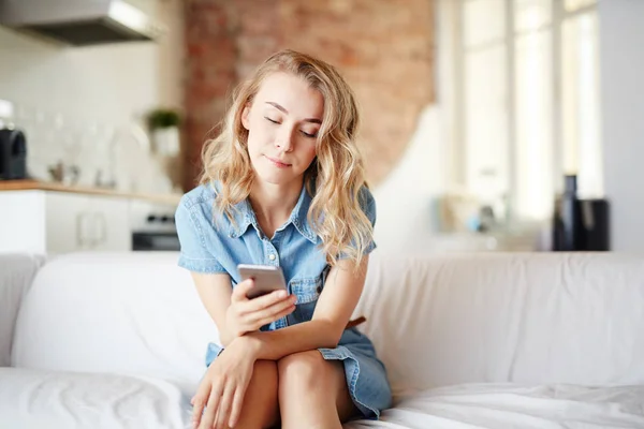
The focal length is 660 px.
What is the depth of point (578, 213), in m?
2.717
